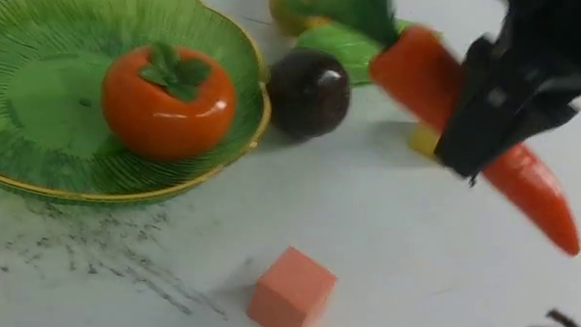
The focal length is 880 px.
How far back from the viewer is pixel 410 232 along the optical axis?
2.114 feet

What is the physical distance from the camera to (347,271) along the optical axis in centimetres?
59.7

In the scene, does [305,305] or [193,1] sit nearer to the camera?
[305,305]

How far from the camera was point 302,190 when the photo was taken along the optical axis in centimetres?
64.3

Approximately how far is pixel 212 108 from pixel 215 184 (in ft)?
0.26

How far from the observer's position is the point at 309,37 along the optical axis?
2.304 feet

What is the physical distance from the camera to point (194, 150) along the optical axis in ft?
1.87

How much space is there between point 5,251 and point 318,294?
19.0 centimetres

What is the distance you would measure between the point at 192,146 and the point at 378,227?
6.18 inches

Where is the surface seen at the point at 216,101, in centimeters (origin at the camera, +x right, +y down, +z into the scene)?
(-4.7, -4.0, 56.4)

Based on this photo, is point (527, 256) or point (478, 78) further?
point (527, 256)

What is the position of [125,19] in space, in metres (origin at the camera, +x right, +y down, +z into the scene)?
(-0.127, -0.112, 0.677)

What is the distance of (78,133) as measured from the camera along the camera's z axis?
1.999 ft

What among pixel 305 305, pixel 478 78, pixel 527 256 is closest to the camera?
pixel 478 78

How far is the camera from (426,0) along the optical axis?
0.89m

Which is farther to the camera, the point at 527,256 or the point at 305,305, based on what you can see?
the point at 527,256

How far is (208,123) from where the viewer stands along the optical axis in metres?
0.56

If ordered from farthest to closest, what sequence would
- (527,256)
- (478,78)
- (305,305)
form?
(527,256)
(305,305)
(478,78)

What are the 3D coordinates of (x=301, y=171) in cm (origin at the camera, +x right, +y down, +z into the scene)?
(0.8, 0.6, 65.9)

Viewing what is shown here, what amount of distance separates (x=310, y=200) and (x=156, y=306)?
0.16 meters

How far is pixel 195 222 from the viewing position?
0.59 meters

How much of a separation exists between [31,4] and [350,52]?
24.6 cm

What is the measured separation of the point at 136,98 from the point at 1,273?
13.5cm
